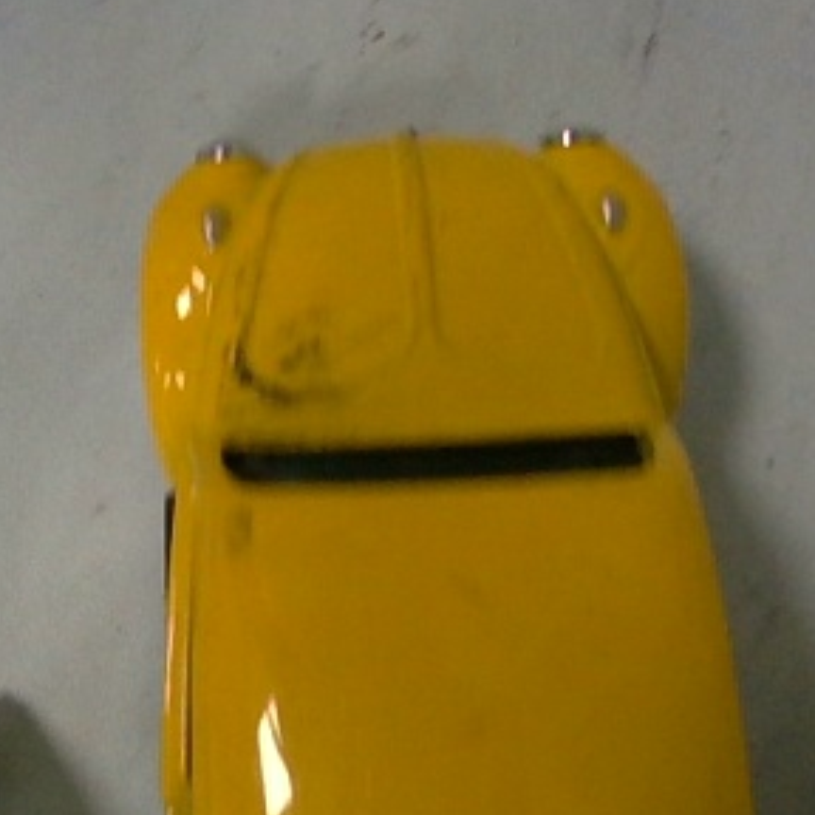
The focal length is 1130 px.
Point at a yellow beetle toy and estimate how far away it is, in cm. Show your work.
Location: (448, 694)
Endpoints: (167, 626), (725, 622)
Size in pixels = sqrt((725 - 167)**2 + (626 - 622)**2) = 558 px
True size ~ 4.1 cm
Distance = focal length * true size / size in pixels = 1130 * 4.1 / 558 = 8.3 cm
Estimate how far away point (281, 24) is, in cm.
12.5
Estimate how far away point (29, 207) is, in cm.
11.8
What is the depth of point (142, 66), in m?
0.123
